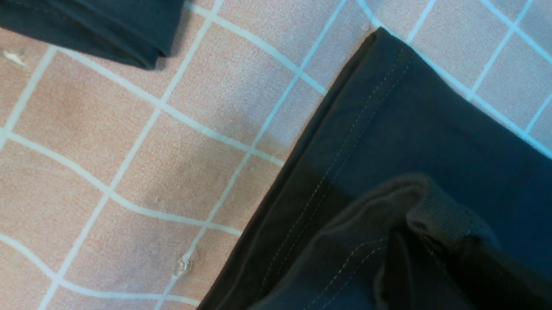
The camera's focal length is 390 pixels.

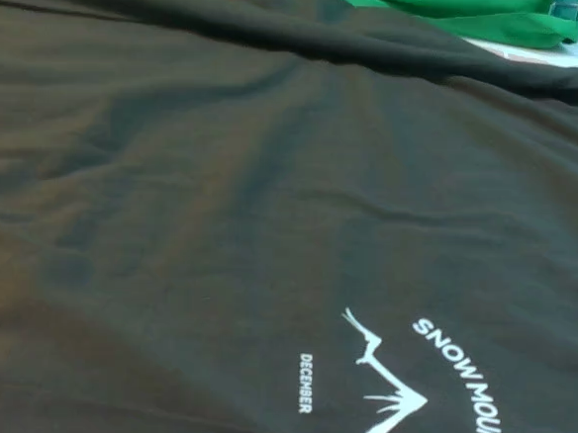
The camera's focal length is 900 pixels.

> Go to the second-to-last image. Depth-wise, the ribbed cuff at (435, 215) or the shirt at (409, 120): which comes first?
The ribbed cuff
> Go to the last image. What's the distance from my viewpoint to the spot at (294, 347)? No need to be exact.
0.33 m
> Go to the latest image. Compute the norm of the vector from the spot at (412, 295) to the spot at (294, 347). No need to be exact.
0.06 m
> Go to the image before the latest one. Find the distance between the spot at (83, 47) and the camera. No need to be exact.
0.15 m
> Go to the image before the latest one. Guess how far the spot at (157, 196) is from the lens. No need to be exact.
0.17 m
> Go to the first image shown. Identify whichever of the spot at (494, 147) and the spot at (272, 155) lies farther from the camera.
The spot at (494, 147)
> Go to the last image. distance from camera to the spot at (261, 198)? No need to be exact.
0.41 m
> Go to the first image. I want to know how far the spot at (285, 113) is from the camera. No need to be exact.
0.18 m
